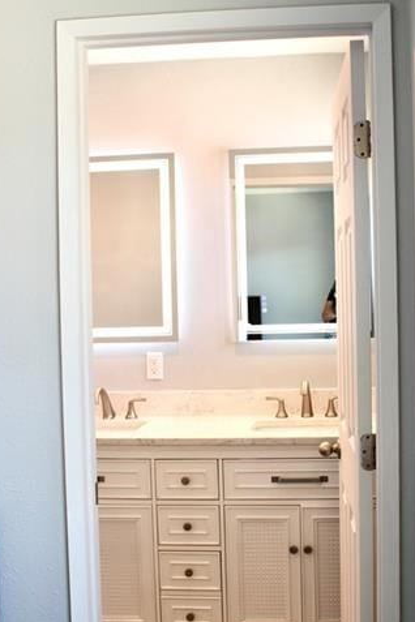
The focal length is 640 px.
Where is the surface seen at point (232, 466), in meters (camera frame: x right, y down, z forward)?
(0.10, 0.61, 2.50)

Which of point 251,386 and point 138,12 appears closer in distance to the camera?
point 138,12

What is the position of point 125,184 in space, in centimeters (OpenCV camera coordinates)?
(-38, -60, 308)

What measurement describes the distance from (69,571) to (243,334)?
1463 mm

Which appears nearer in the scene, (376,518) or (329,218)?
(376,518)

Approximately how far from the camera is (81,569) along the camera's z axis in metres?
1.74

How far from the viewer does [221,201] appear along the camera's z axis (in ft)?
9.83

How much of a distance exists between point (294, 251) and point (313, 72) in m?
0.81

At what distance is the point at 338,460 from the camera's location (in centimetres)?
239

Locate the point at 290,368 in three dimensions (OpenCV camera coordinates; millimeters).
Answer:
(387, 266, 2947)

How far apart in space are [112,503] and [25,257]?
1234 millimetres

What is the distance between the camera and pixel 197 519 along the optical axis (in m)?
2.54

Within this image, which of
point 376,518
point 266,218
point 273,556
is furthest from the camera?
point 266,218

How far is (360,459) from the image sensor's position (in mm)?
1652

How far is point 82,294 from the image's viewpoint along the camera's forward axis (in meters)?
1.75

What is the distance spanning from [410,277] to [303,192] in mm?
1462

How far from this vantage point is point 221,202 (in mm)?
2995

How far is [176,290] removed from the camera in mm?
3014

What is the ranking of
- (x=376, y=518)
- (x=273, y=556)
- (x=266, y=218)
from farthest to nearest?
(x=266, y=218) → (x=273, y=556) → (x=376, y=518)

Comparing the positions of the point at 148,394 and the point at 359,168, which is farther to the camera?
the point at 148,394

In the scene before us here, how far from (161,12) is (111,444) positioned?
160 centimetres

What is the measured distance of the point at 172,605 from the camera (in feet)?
8.42

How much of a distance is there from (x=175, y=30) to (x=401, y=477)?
1.29 metres
